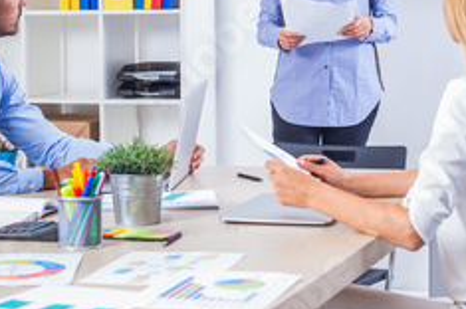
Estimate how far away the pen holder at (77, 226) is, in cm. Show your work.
Edges: (80, 197), (80, 249)
Real span ≈ 9.7 cm
Span in the image = 249 - 197 = 52 px
Focal length ≈ 1090 px
Depth = focal length × real span / span in the image = 1090 × 9.7 / 52 = 203.3 cm
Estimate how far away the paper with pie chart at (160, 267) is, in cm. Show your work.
Edges: (79, 282), (242, 253)
Real span ≈ 28.1 cm
Span in the image = √((242 - 79)² + (282 - 253)²) = 166 px
Depth = focal length × real span / span in the image = 1090 × 28.1 / 166 = 184.5 cm
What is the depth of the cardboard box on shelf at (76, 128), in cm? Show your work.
Edges: (48, 119), (99, 122)
Real span ≈ 23.1 cm
Span in the image = √((99 - 48)² + (122 - 119)²) = 51 px
Depth = focal length × real span / span in the image = 1090 × 23.1 / 51 = 493.7 cm
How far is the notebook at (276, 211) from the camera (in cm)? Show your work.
Edges: (221, 215), (333, 219)
Real span ≈ 23.5 cm
Span in the image = √((333 - 221)² + (219 - 215)²) = 112 px
Depth = focal length × real span / span in the image = 1090 × 23.5 / 112 = 228.7 cm
